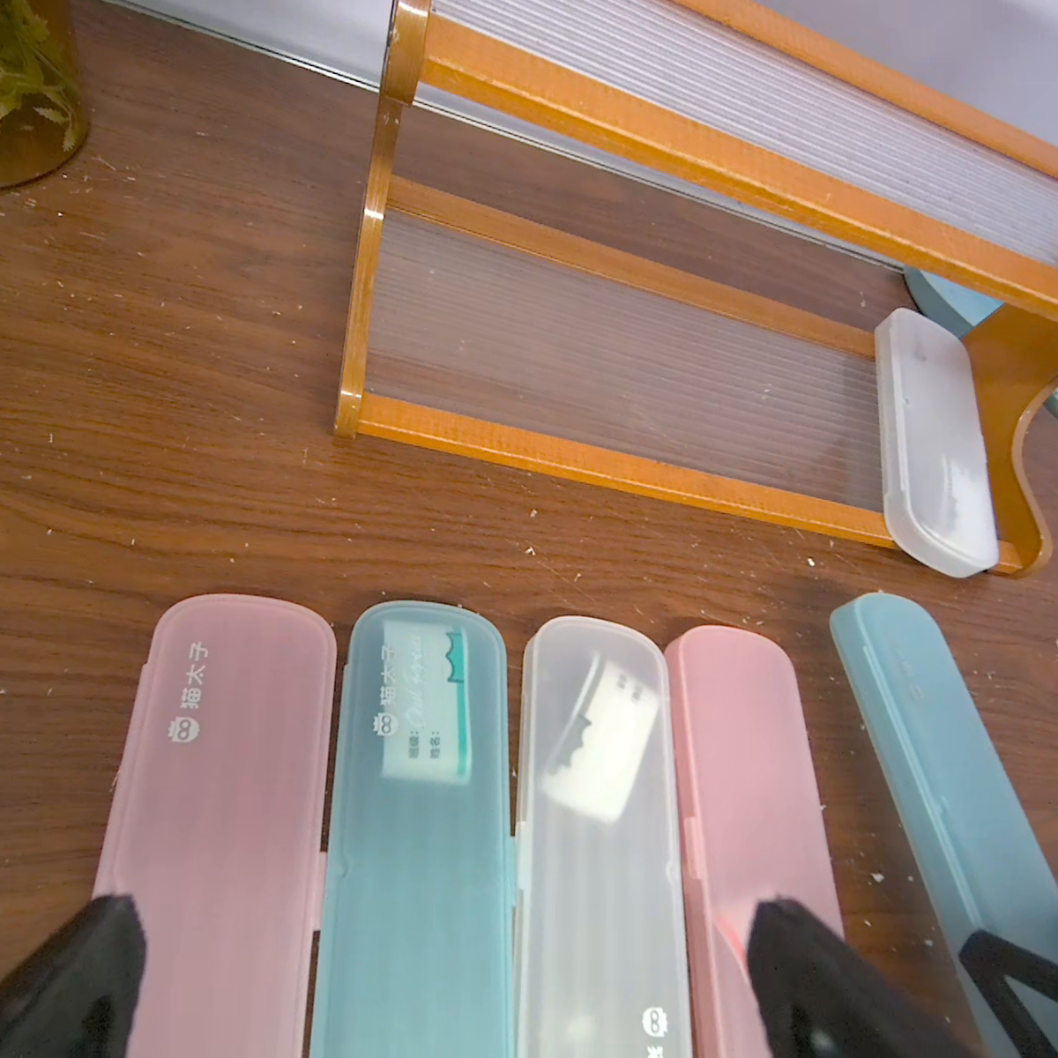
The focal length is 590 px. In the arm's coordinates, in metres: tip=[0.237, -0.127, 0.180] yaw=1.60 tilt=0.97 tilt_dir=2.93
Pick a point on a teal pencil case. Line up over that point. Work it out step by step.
Teal pencil case: at (413, 964)
Spot straight below the gripper: (330, 902)
Error right in the image ≈ 0.032 m
Error up in the image ≈ -0.019 m
Image right, in the arm's axes = (cos(yaw), sin(yaw)) = (cos(1.60), sin(1.60)) = (-0.029, 1.000)
Image up, in the arm's axes = (-sin(yaw), cos(yaw)) = (-1.000, -0.029)
Move = error right · image right + error up · image up = 0.032 · (-0.029, 1.000) + (-0.019) · (-1.000, -0.029) = (0.018, 0.033) m
Goal = tip + move = (0.237, -0.127) + (0.018, 0.033) = (0.255, -0.094) m
Length of the move = √(0.018² + 0.033²) = 0.038 m
Lined up to begin with (within 0.02 m)? 0.038 ≥ 0.02, so no
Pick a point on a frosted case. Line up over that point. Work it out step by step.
Frosted case: at (600, 931)
Spot straight below the gripper: (330, 902)
Error right in the image ≈ 0.113 m
Error up in the image ≈ -0.010 m
Image right, in the arm's axes = (cos(yaw), sin(yaw)) = (cos(1.60), sin(1.60)) = (-0.029, 1.000)
Image up, in the arm's axes = (-sin(yaw), cos(yaw)) = (-1.000, -0.029)
Move = error right · image right + error up · image up = 0.113 · (-0.029, 1.000) + (-0.010) · (-1.000, -0.029) = (0.007, 0.113) m
Goal = tip + move = (0.237, -0.127) + (0.007, 0.113) = (0.244, -0.014) m
Length of the move = √(0.007² + 0.113²) = 0.113 m
Lined up to begin with (within 0.02 m)? 0.113 ≥ 0.02, so no
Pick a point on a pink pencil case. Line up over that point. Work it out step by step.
Pink pencil case: at (754, 835)
Spot straight below the gripper: (330, 902)
Error right in the image ≈ 0.196 m
Error up in the image ≈ 0.026 m
Image right, in the arm's axes = (cos(yaw), sin(yaw)) = (cos(1.60), sin(1.60)) = (-0.029, 1.000)
Image up, in the arm's axes = (-sin(yaw), cos(yaw)) = (-1.000, -0.029)
Move = error right · image right + error up · image up = 0.196 · (-0.029, 1.000) + 0.026 · (-1.000, -0.029) = (-0.032, 0.195) m
Goal = tip + move = (0.237, -0.127) + (-0.032, 0.195) = (0.205, 0.068) m
Length of the move = √((-0.032)² + 0.195²) = 0.198 m
Lined up to begin with (within 0.02 m)? 0.198 ≥ 0.02, so no
